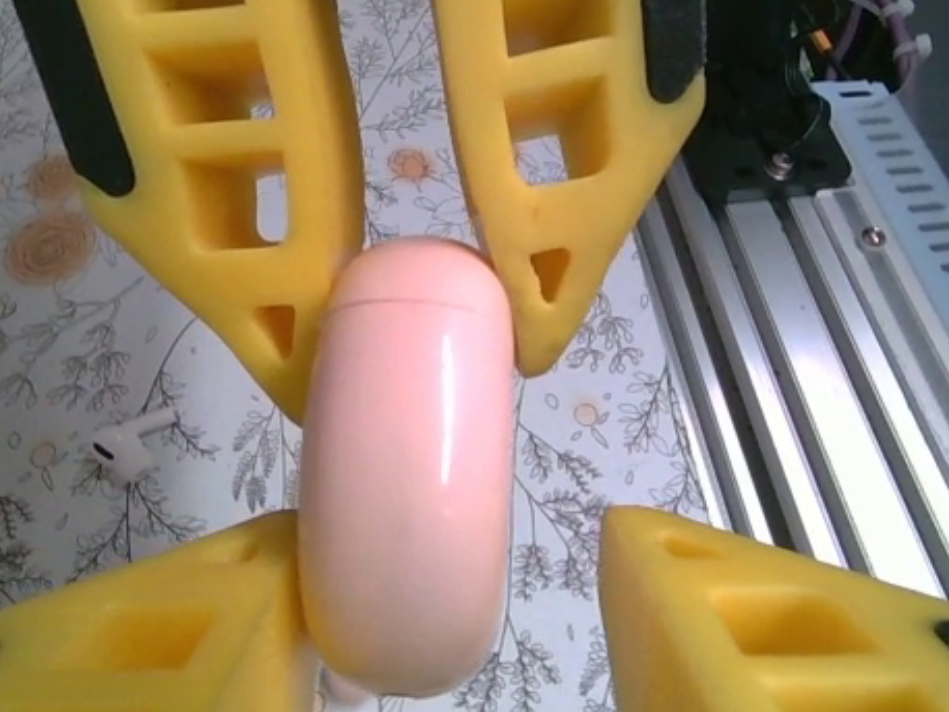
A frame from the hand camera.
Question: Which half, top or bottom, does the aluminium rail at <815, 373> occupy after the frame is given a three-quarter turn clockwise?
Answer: Top.

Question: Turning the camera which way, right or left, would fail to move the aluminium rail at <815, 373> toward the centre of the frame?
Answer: Left.

